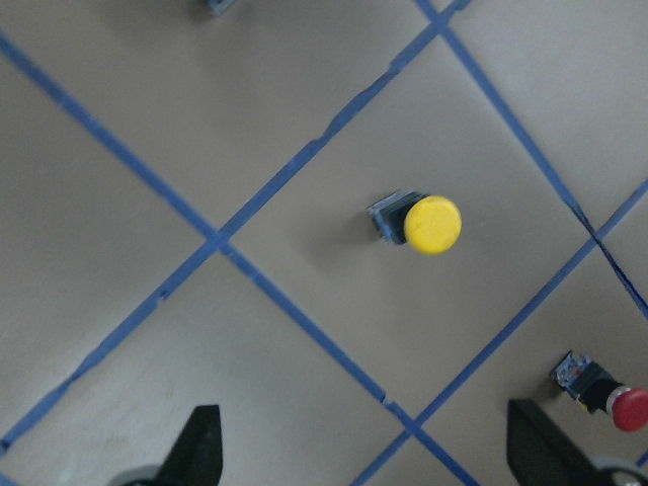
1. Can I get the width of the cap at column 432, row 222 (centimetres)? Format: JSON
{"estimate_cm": 3.6}
